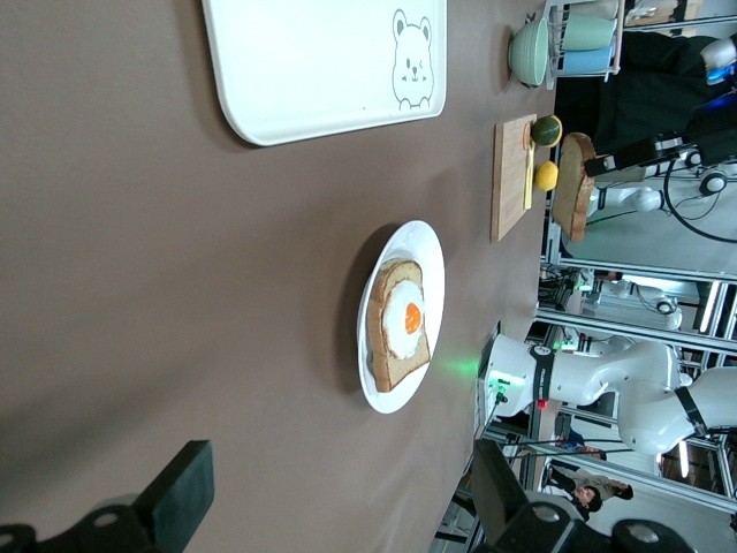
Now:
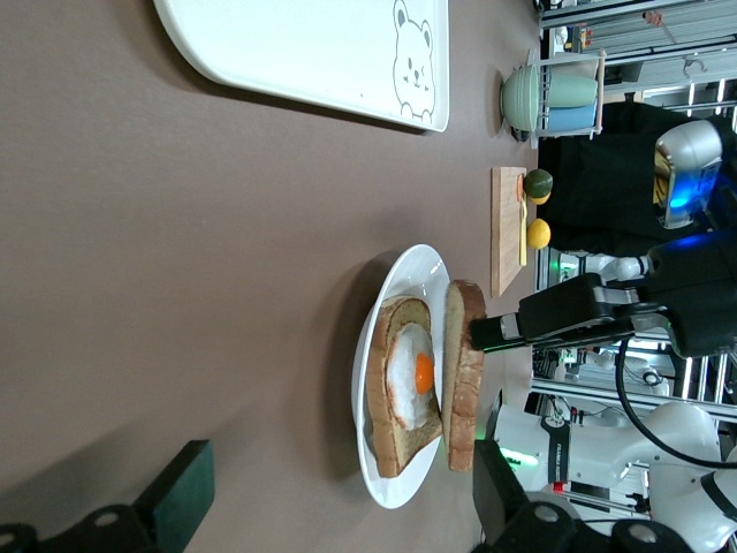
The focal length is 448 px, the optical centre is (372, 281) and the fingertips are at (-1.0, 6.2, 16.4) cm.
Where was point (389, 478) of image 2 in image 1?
[384, 393]
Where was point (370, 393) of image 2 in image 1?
[370, 333]
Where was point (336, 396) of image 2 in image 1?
[346, 335]
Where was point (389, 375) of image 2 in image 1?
[385, 320]
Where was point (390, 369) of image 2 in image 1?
[386, 316]
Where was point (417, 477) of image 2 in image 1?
[408, 392]
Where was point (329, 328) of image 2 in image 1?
[339, 288]
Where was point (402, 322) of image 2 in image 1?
[397, 280]
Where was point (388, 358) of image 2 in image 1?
[384, 309]
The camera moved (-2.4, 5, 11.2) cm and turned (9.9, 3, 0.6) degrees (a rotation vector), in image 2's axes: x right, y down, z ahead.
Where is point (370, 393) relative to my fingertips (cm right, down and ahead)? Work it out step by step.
In image 1: (370, 333)
Lens distortion: small
Corrected for the turn = (370, 333) rotated by (-9.9, -3, -0.6) degrees = (347, 414)
Shift in x = 347 - 370 = -23 px
Pixels from centre = 347 - 372 = -25 px
Depth = (focal length · move right - pixels from centre · move ahead) / shift = (448 · (-2.4) - (-25) · 11.2) / (-23) = (-1075.2 - (-280)) / (-23) = -795.2 / (-23) = 34.6 cm
Right of the camera = (x - centre x) · depth / focal length = (370 - 372) · 34.6 / 448 = -0.2 cm
Down from the camera = (y - centre y) · depth / focal length = (393 - 281) · 34.6 / 448 = 8.7 cm
Offset = (right, down, depth) - fingertips = (-0.2, 8.7, 34.6) - (-1.0, 6.2, 16.4) = (0.8, 2.5, 18.2) cm
Between the fingers? no
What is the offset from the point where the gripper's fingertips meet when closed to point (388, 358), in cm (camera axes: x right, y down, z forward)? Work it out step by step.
In image 1: (384, 309)
Lens distortion: small
Corrected for the turn = (384, 309) rotated by (-9.9, -3, -0.6) degrees = (361, 388)
Shift in y = 388 - 358 = 30 px
Pixels from centre = 388 - 281 = 107 px
Depth = (focal length · move down - pixels from centre · move ahead) / shift = (448 · 5 - 107 · 11.2) / 30 = (2240 - 1198.4) / 30 = 1041.6 / 30 = 34.7 cm
Right of the camera = (x - centre x) · depth / focal length = (388 - 372) · 34.7 / 448 = 1.2 cm
Down from the camera = (y - centre y) · depth / focal length = (358 - 281) · 34.7 / 448 = 6.0 cm
Offset = (right, down, depth) - fingertips = (1.2, 6.0, 34.7) - (-1.0, 6.2, 16.4) = (2.2, -0.2, 18.3) cm
Between the fingers? no
